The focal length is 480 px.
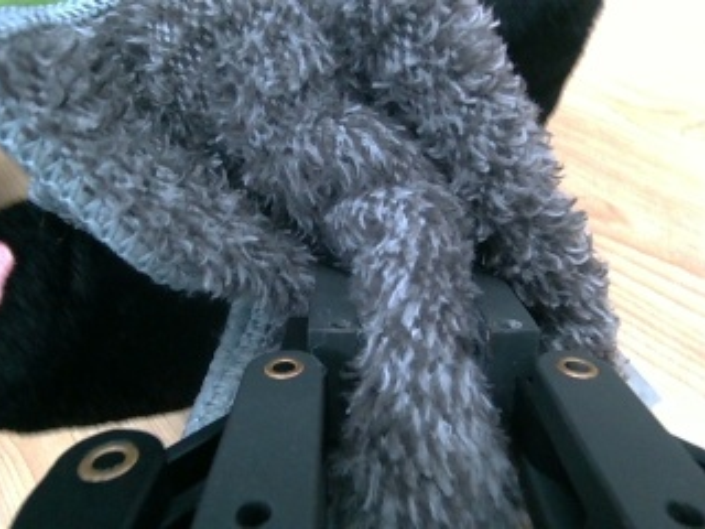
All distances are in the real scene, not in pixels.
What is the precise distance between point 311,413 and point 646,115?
22.0cm

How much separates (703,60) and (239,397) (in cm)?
26.4

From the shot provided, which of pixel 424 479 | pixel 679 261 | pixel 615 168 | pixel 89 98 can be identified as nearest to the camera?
pixel 424 479

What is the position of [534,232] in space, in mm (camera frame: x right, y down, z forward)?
(35, -6, 92)

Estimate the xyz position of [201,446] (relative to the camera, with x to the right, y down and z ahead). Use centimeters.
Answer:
(-2.1, 2.5, 6.6)

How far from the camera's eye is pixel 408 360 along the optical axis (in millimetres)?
71

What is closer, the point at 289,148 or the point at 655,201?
the point at 289,148

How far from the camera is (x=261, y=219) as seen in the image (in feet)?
0.323

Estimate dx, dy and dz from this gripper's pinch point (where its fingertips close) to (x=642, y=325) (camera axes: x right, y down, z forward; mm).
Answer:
(90, 15, 52)

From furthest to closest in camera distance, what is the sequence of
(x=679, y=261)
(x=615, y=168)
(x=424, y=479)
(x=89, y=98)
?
(x=615, y=168) → (x=679, y=261) → (x=89, y=98) → (x=424, y=479)

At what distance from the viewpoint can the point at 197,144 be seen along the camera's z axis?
99 millimetres

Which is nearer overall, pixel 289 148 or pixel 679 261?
pixel 289 148

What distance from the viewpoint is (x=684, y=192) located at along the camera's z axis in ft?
0.612

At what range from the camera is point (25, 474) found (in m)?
0.189

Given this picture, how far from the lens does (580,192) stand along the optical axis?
197 mm

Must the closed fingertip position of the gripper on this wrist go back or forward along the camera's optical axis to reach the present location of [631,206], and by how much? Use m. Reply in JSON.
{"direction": "forward", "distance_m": 0.077}

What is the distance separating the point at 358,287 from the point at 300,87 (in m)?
0.043

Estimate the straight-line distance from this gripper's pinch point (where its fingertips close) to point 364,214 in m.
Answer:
0.029

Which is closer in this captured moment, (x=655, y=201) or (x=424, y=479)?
(x=424, y=479)

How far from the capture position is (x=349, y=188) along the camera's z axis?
93mm

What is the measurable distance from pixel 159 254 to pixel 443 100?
0.061 m

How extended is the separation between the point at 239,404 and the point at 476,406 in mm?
34

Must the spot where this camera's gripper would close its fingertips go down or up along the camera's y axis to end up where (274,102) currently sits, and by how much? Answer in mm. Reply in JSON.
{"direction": "up", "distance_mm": 39}

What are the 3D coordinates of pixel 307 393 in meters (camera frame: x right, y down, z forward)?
(-0.006, 0.018, 0.065)

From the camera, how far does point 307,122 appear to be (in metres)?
0.095

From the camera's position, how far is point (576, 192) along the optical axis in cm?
19.8
